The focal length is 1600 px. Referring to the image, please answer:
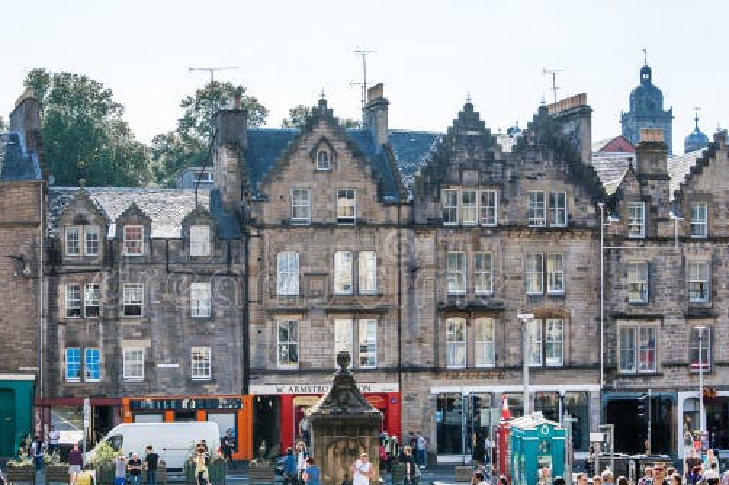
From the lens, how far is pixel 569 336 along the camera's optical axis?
60.3m

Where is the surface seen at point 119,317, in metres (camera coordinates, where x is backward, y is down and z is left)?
(-57.92, 2.71, 8.88)

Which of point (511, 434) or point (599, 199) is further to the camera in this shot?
point (599, 199)

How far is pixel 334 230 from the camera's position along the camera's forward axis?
193 feet

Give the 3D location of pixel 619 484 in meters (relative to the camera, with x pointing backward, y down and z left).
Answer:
(-28.67, 4.31, -4.54)

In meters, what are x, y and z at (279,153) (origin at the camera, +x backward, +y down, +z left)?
(-60.46, -3.37, 3.20)

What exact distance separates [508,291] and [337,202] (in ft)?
23.8

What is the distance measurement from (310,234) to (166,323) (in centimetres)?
616

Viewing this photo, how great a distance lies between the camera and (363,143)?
62.1 meters

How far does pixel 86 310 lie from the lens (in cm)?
5773

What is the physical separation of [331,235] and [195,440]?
12.0 meters

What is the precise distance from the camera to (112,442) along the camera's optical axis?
4989cm

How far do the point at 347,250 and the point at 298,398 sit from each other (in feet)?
18.8

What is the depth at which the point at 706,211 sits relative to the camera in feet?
204

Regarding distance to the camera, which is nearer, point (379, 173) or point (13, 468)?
point (13, 468)

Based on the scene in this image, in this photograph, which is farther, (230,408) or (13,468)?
(230,408)

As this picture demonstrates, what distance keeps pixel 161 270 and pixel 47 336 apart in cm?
476

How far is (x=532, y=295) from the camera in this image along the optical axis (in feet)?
198

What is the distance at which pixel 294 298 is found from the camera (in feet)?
192

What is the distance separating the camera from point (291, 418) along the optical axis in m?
58.1

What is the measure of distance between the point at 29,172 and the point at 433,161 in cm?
1488
